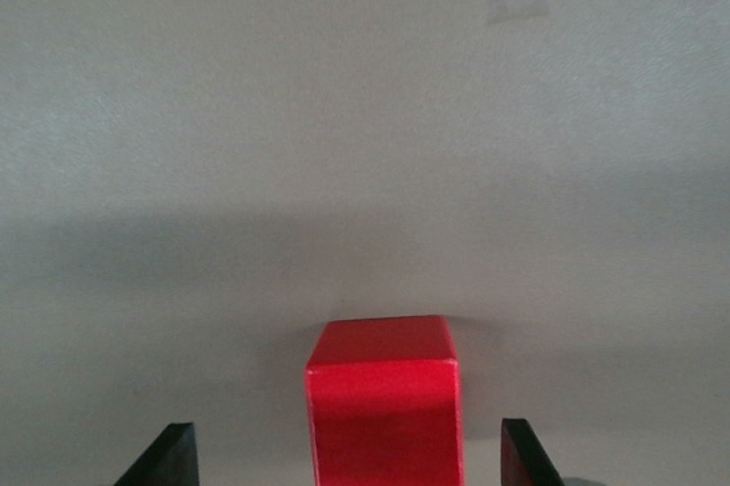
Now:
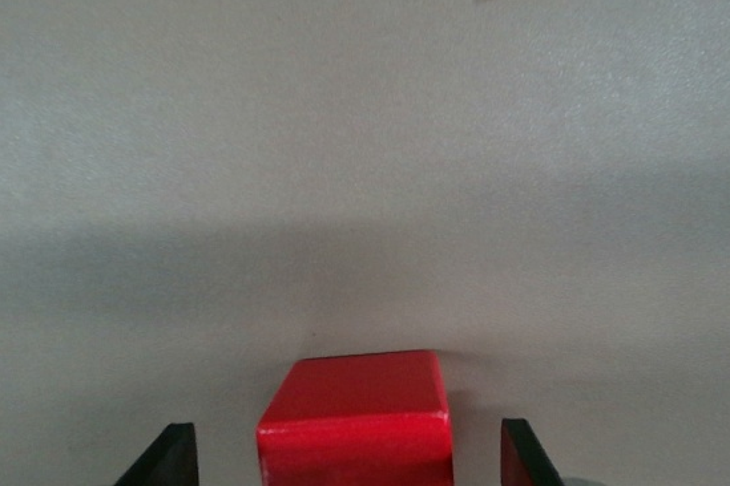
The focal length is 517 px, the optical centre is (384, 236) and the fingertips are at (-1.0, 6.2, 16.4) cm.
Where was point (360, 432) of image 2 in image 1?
[388, 374]
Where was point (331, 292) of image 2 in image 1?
[358, 266]
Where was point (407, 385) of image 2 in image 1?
[424, 341]
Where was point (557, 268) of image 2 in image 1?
[549, 250]
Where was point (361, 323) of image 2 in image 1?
[382, 292]
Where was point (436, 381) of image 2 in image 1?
[448, 339]
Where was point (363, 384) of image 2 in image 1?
[387, 339]
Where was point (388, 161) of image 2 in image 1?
[409, 156]
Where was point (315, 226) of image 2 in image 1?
[346, 209]
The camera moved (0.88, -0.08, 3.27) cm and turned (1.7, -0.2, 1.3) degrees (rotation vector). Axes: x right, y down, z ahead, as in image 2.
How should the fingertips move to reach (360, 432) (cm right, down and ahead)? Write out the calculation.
In image 1: (388, 374)
Lens distortion: small
With the camera's turn undone = (388, 374) rotated by (-1.7, 0.2, -1.3) degrees = (393, 390)
Disparity in y = 390 − 432 = -42 px
Pixels from centre = 390 − 236 = 154 px
Depth = (focal length × move down − pixels from centre × move ahead) / disparity = (517 × (-0.08) − 154 × 3.27) / (-42) = (-41.36 − 503.58) / (-42) = -544.94 / (-42) = 13.0 cm
Right of the camera = (x − centre x) × depth / focal length = (360 − 384) × 13.0 / 517 = -0.6 cm
Down from the camera = (y − centre y) × depth / focal length = (432 − 236) × 13.0 / 517 = 4.9 cm
Offset = (right, down, depth) − fingertips = (-0.6, 4.9, 13.0) − (-1.0, 6.2, 16.4) = (0.4, -1.3, -3.4) cm
Between the fingers? maybe
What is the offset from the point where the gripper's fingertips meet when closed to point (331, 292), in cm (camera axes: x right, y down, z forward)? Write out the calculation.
In image 1: (358, 266)
Lens distortion: small
With the camera's turn undone = (358, 266) rotated by (-1.7, 0.2, -1.3) degrees = (361, 282)
Disparity in x = 361 − 331 = 30 px
Pixels from centre = 361 − 384 = -23 px
Depth = (focal length × move right − pixels from centre × move ahead) / disparity = (517 × 0.88 − (-23) × 3.27) / 30 = (454.96 − (-75.21)) / 30 = 530.17 / 30 = 17.7 cm
Right of the camera = (x − centre x) × depth / focal length = (331 − 384) × 17.7 / 517 = -1.8 cm
Down from the camera = (y − centre y) × depth / focal length = (292 − 236) × 17.7 / 517 = 1.9 cm
Offset = (right, down, depth) − fingertips = (-1.8, 1.9, 17.7) − (-1.0, 6.2, 16.4) = (-0.8, -4.3, 1.3) cm
Between the fingers? no
